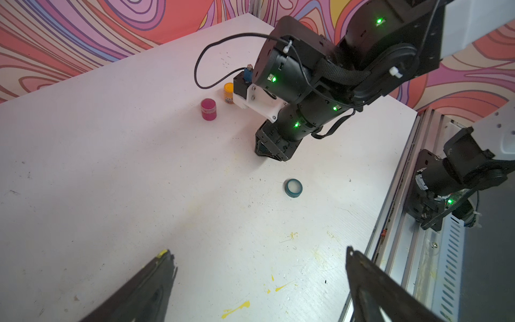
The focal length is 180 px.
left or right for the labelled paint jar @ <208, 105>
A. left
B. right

A.

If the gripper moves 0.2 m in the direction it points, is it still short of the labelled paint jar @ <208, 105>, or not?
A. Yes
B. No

A.

